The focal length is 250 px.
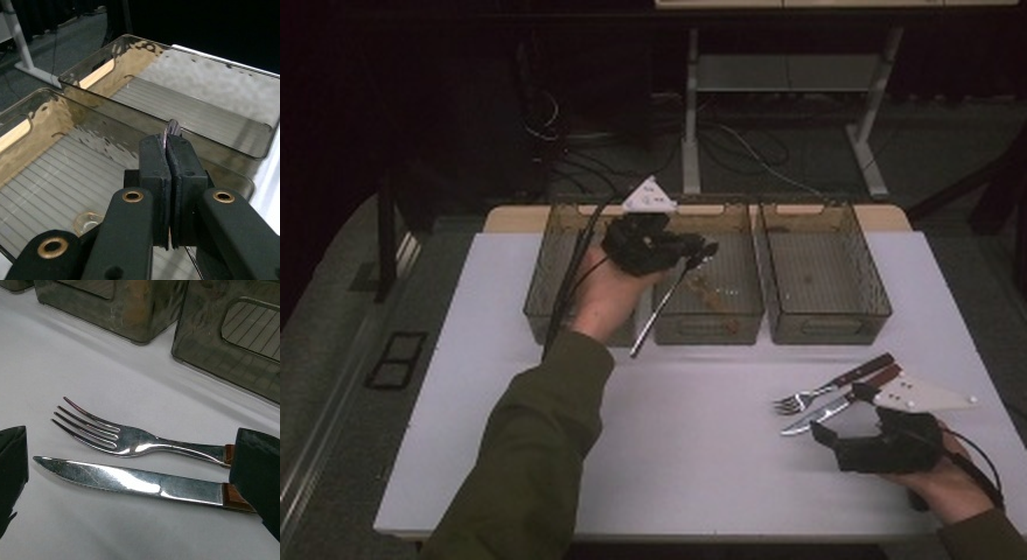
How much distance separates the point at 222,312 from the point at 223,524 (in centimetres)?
13.1

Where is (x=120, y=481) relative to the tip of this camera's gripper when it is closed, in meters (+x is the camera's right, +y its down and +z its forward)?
(-0.004, 0.028, 0.031)

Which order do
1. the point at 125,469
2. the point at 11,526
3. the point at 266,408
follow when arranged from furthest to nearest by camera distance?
the point at 266,408 > the point at 125,469 > the point at 11,526

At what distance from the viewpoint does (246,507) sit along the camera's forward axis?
138mm

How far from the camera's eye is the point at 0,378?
0.19 metres

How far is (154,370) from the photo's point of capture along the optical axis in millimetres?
211

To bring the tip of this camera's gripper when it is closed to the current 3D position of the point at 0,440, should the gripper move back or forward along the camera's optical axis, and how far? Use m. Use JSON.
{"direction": "back", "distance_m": 0.043}

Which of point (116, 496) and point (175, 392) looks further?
point (175, 392)

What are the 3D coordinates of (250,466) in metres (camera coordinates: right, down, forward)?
(0.037, 0.016, 0.092)

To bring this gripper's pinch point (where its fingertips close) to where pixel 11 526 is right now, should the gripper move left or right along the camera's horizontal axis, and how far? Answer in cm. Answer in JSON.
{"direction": "left", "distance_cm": 5.8}

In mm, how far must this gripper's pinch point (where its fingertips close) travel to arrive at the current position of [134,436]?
52

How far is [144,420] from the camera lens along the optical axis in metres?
0.18

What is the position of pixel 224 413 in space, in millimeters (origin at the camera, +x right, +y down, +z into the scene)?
(58, -4, 187)

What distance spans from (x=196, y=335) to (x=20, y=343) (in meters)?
0.15

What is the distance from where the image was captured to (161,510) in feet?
0.45

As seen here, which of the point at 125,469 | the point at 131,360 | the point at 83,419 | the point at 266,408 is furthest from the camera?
the point at 131,360

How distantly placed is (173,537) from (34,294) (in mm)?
298

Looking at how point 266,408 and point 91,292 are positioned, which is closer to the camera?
point 266,408

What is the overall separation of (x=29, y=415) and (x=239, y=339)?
0.20m

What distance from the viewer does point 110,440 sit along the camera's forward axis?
0.16m

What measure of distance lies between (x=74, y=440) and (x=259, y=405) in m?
0.13

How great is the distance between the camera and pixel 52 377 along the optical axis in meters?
0.20

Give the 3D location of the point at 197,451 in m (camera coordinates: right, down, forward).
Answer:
(0.034, 0.019, 0.160)

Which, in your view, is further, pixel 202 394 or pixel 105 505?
pixel 202 394

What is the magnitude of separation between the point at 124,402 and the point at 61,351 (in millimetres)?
82

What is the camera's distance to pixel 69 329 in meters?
0.24

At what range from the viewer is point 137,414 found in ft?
0.58
